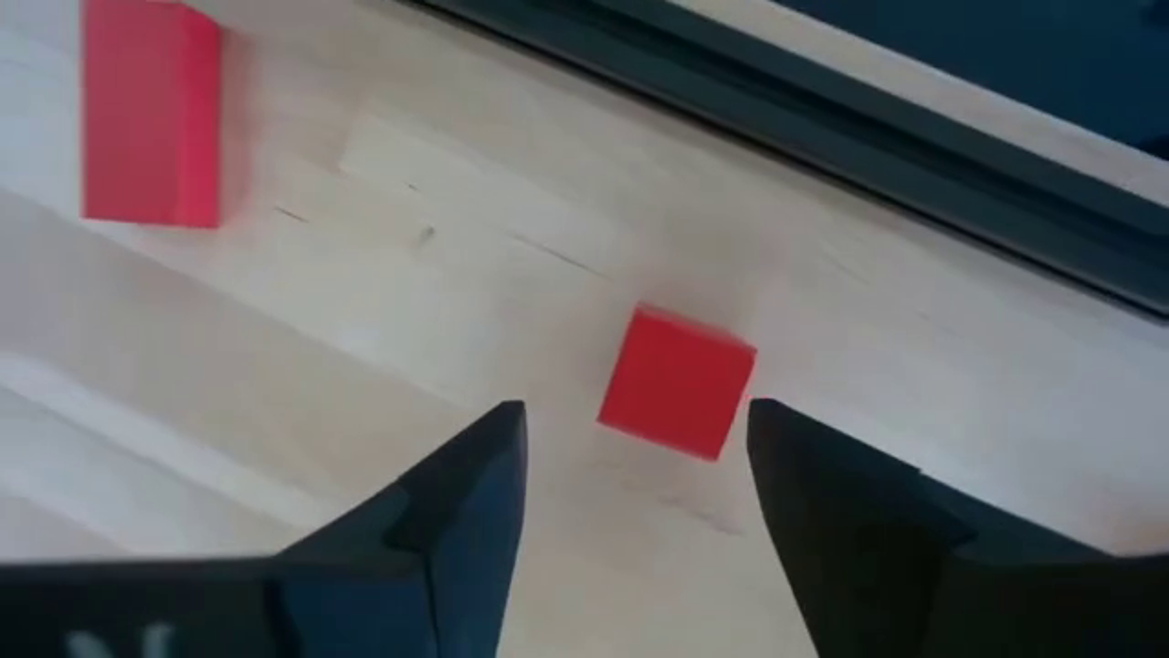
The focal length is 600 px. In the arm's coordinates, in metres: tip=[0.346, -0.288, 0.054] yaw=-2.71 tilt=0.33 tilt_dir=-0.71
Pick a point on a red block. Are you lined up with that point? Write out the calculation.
Red block: pixel (684, 362)
Where the gripper would land: (646, 389)
Error right in the image ~ 0.009 m
Error up in the image ~ 0.007 m
Image right, in the arm's axes = (cos(yaw), sin(yaw)) = (cos(-2.71), sin(-2.71)) = (-0.908, -0.418)
Image up, in the arm's axes = (-sin(yaw), cos(yaw)) = (0.418, -0.908)
Move = error right * image right + error up * image up = 0.009 * (-0.908, -0.418) + 0.007 * (0.418, -0.908) = (-0.005, -0.010) m
Target = tip + move = (0.346, -0.288) + (-0.005, -0.010) = (0.341, -0.298) m
Length of the move = sqrt((-0.005)**2 + (-0.010)**2) = 0.011 m
Lined up (within 0.02 m)? 0.011 < 0.02, so yes
